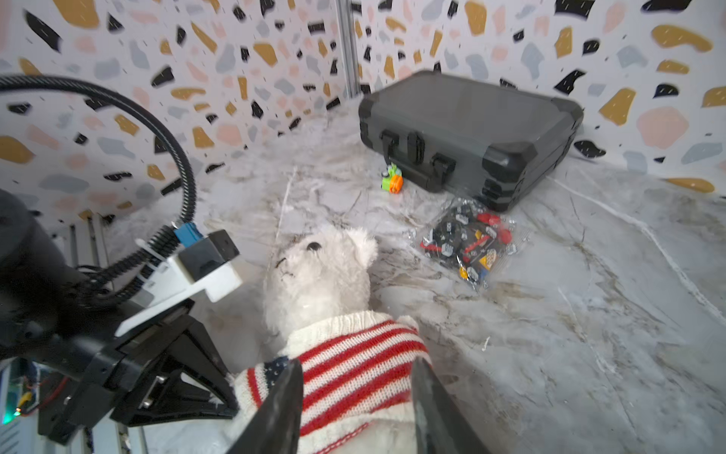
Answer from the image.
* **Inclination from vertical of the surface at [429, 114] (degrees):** 89 deg
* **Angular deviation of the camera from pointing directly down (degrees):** 45 deg
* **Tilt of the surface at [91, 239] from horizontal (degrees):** 0 deg
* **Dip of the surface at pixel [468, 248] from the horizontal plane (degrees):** 23 deg
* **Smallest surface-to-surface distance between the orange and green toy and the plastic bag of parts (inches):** 4 inches
